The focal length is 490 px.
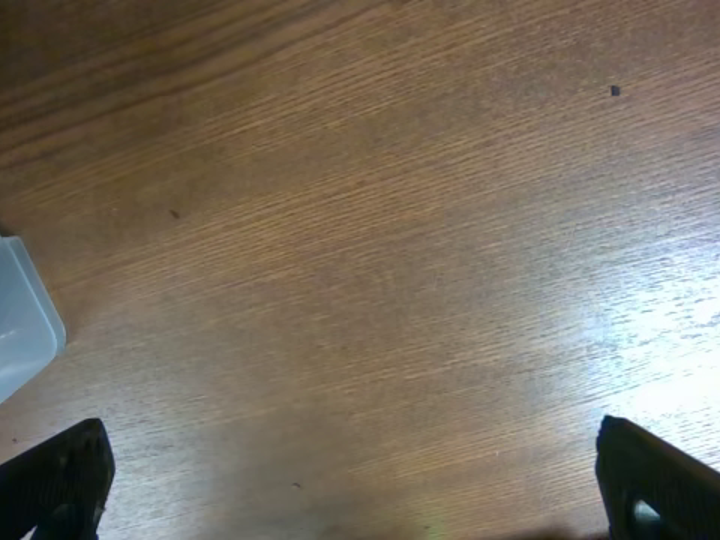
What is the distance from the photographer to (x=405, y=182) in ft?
0.80

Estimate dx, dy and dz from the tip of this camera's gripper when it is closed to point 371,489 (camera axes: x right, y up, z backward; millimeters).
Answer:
(10, -97, -198)

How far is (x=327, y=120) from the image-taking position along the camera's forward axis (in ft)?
0.78

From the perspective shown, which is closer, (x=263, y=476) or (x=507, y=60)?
(x=507, y=60)

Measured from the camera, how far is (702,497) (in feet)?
0.22

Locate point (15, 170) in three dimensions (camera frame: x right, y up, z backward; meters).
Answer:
(-0.186, 0.054, -0.255)

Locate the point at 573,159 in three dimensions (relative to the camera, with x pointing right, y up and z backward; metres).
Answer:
(0.102, 0.053, -0.236)

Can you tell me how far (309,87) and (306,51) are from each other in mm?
16

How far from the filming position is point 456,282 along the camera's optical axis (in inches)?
10.06

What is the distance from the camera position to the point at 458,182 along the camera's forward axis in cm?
24.2

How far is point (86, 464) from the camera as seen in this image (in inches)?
3.36

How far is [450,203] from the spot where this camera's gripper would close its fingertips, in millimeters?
172

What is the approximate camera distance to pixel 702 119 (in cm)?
22.7

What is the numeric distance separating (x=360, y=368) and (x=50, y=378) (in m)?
0.19

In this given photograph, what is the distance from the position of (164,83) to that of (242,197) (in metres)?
0.07

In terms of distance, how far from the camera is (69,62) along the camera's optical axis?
23.9 centimetres

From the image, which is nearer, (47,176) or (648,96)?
(648,96)

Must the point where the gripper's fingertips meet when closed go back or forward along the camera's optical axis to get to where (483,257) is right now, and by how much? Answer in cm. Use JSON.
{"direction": "forward", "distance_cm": 15.6}

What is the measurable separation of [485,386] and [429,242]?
0.09m

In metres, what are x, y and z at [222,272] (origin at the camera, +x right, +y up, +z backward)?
(-0.075, -0.001, -0.263)

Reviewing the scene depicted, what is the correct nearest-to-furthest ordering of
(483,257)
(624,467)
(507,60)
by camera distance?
(624,467) < (507,60) < (483,257)

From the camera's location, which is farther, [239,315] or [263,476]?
[263,476]

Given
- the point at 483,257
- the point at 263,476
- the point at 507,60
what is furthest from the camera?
the point at 263,476

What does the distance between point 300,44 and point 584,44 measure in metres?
0.13

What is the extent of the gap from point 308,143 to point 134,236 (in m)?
0.11

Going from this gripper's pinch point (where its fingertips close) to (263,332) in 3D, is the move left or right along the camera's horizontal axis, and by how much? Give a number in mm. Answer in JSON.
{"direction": "left", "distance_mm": 51}

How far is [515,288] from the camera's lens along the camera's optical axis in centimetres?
25.4
